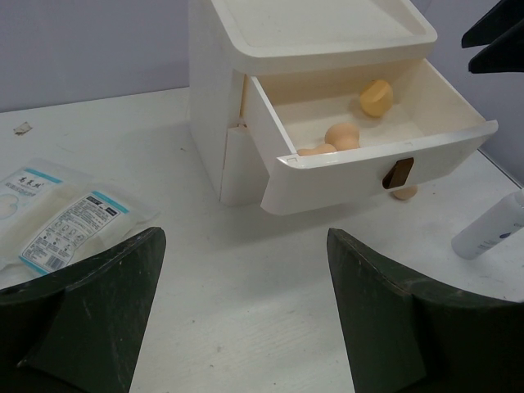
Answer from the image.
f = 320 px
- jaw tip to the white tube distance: 445 mm.
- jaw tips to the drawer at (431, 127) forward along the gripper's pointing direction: 249 mm.
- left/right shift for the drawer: Right 228 mm.
